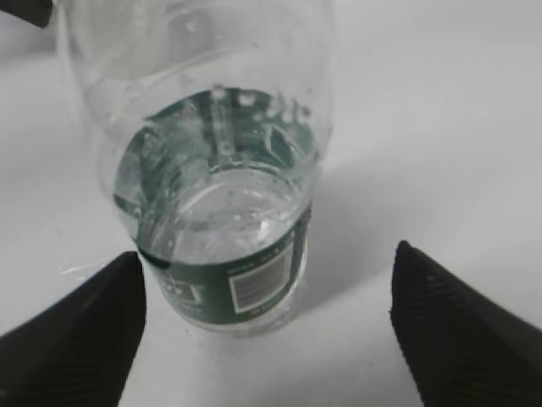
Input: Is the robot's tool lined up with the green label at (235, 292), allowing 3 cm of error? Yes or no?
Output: Yes
